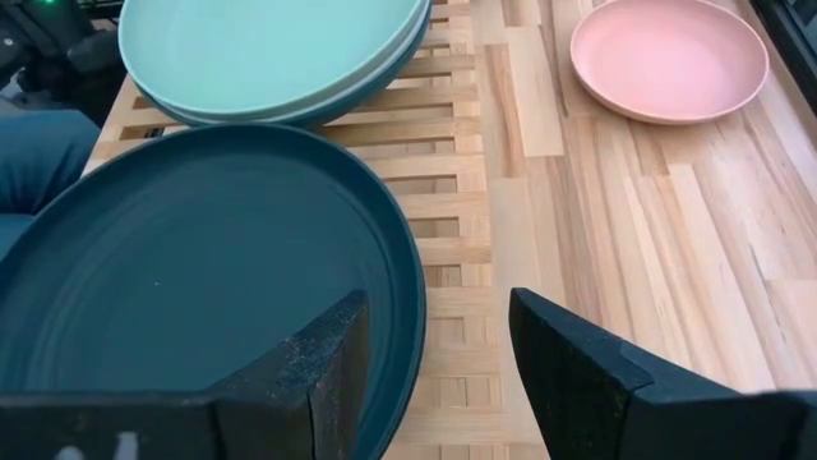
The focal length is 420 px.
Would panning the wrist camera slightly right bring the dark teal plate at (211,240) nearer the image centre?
no
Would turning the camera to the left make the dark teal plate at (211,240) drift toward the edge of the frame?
no
